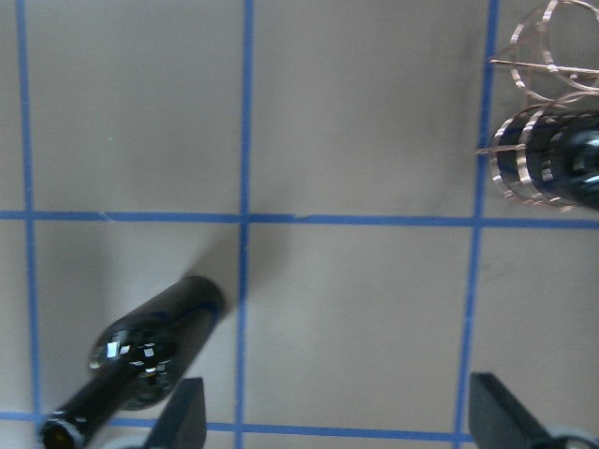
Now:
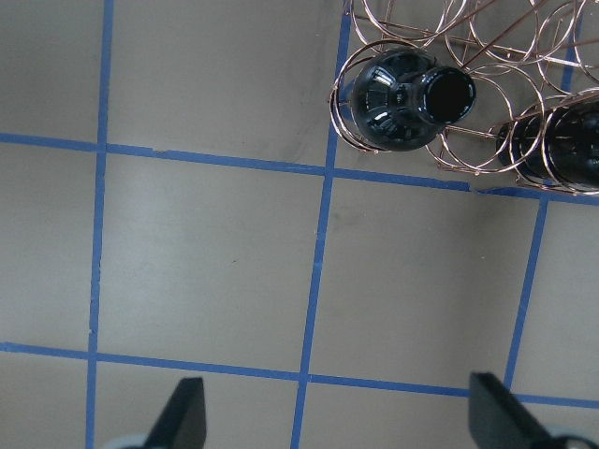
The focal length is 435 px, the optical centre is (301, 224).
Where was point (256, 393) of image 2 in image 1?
out of view
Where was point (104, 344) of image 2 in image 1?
[251, 415]
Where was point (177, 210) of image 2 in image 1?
[321, 273]
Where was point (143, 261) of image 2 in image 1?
[288, 328]
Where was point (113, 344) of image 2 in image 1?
[260, 415]
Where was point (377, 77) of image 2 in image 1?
[591, 140]
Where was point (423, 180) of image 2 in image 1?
[577, 223]
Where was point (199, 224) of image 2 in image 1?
[344, 286]
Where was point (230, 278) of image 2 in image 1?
[378, 339]
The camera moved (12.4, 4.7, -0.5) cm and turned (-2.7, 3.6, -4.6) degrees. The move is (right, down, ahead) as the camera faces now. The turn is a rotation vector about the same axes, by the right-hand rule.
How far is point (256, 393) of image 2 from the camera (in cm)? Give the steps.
In image 1: out of view, so can't triangulate
Estimated depth ≈ 50.9 cm
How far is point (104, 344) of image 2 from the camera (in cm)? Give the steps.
In image 1: (251, 415)
Lens distortion: small
Without the rotation = (251, 415) rotated by (2.7, -3.6, 4.6) degrees = (210, 387)
Shift in x = 210 − 104 = 106 px
Pixels from centre = 210 − 301 = -91 px
Depth = (focal length × move right − pixels from centre × move ahead) / shift = (435 × 12.4 − (-91) × (-0.5)) / 106 = (5394 − 45.5) / 106 = 5348.5 / 106 = 50.5 cm
